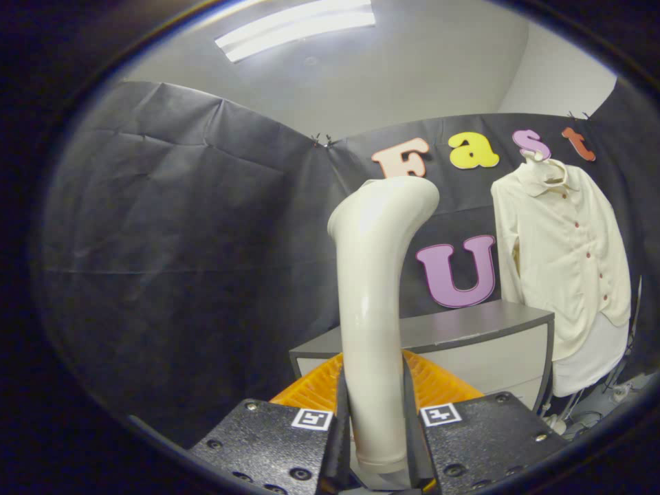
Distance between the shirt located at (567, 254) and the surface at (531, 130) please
About 0.940 m apart.

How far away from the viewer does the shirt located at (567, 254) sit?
Approximately 0.313 m.

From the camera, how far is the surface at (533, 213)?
About 0.387 m from the camera.

